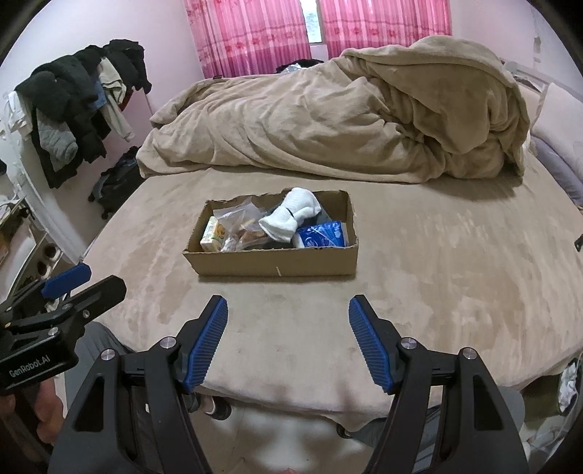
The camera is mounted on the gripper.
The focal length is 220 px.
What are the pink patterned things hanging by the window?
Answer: Curtains
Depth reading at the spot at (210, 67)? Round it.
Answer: ~212 centimetres
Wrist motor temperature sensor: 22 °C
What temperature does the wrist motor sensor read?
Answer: 22 °C
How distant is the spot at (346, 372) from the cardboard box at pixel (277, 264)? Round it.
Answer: ~17 centimetres
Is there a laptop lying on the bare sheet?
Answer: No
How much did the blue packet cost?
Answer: Can't tell from the photo
